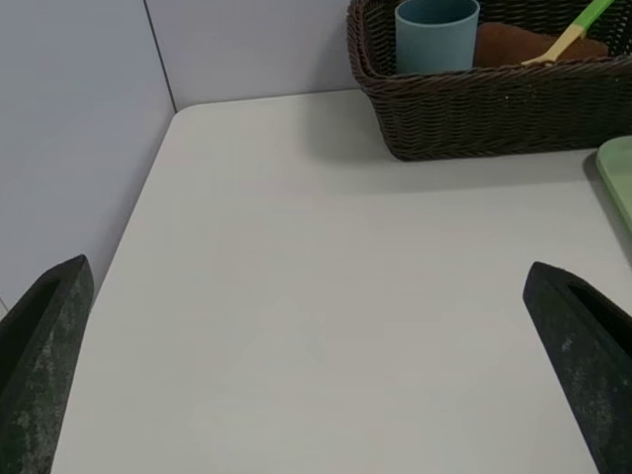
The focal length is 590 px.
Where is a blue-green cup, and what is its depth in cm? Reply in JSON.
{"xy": [434, 52], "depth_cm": 49.6}
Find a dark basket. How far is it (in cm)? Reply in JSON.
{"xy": [503, 110], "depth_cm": 48.9}
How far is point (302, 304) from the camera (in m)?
0.44
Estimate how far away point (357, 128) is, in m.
0.61
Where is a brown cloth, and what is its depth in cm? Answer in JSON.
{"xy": [510, 44], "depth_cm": 53.1}
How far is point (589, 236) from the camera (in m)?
0.45
